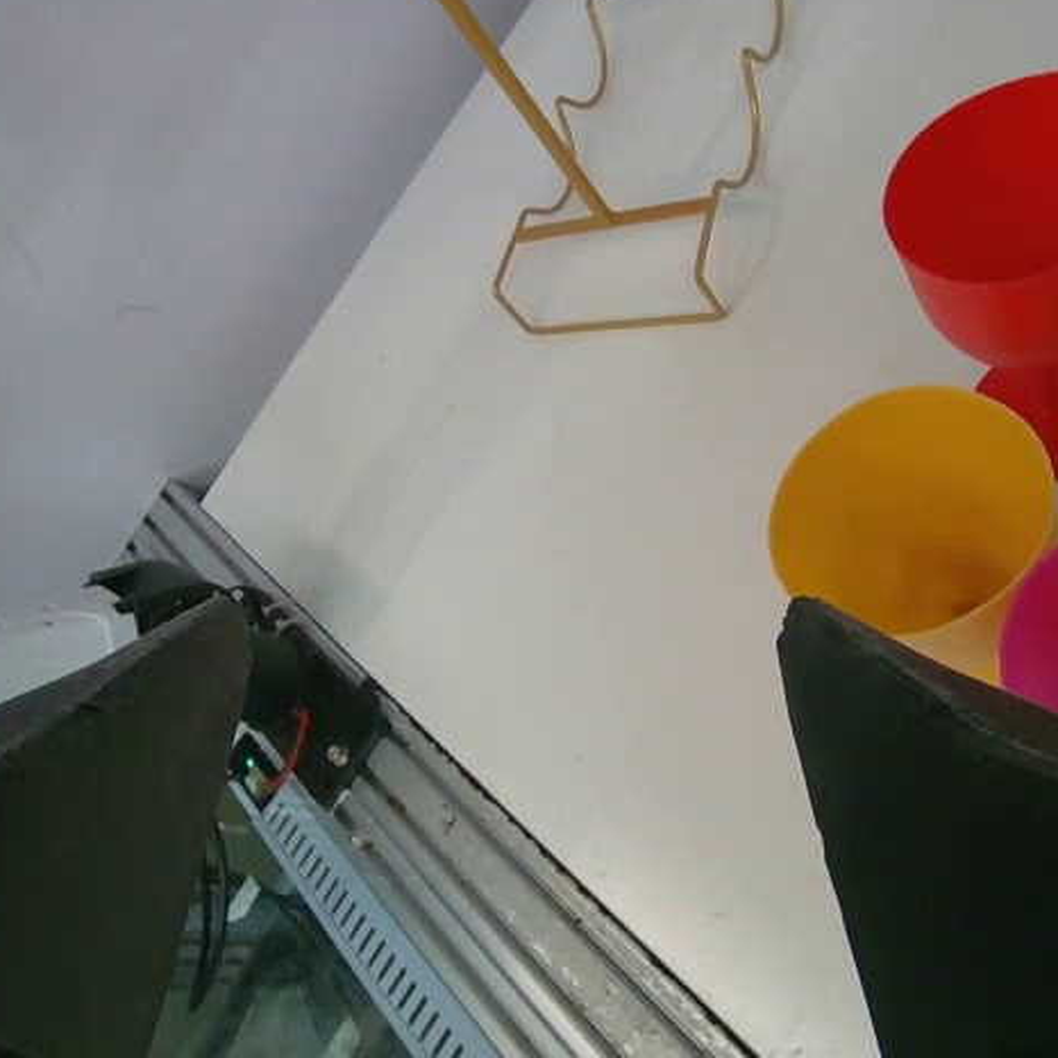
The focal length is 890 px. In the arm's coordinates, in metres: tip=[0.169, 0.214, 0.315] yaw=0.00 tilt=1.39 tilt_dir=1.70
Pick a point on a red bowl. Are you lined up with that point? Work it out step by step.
Red bowl: at (1022, 200)
Where the gripper would land if it went straight down: (925, 815)
Error right in the picture ≈ 0.099 m
Error up in the picture ≈ 0.202 m
Picture right, in the arm's axes = (cos(yaw), sin(yaw)) = (cos(0.00), sin(0.00)) = (1.000, 0.000)
Picture up, in the arm's axes = (-sin(yaw), cos(yaw)) = (0.000, 1.000)
Move = error right × picture right + error up × picture up = 0.099 × (1.000, 0.000) + 0.202 × (0.000, 1.000) = (0.099, 0.202) m
New position = tip + move = (0.169, 0.214) + (0.099, 0.202) = (0.268, 0.416) m
Distance to move = √(0.099² + 0.202²) = 0.225 m
Lined up (within 0.02 m)? 0.225 ≥ 0.02, so no
